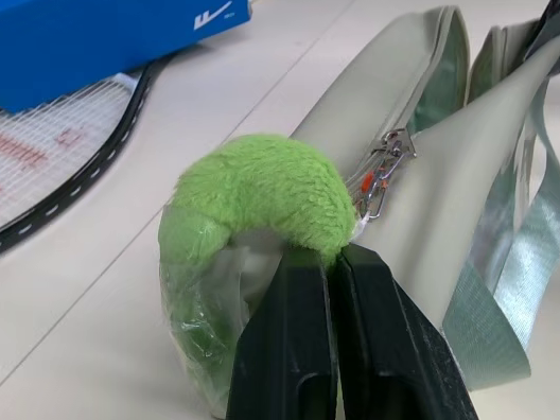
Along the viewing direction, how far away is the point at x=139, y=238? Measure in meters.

Approx. 0.352 meters

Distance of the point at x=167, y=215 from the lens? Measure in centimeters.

Approx. 10.0 centimeters

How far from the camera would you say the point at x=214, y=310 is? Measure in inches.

Approx. 4.0 inches

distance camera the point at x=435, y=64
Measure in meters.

Approx. 0.180 meters

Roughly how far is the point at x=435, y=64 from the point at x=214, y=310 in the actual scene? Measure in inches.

Approx. 5.6 inches

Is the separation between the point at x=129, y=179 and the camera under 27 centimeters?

No

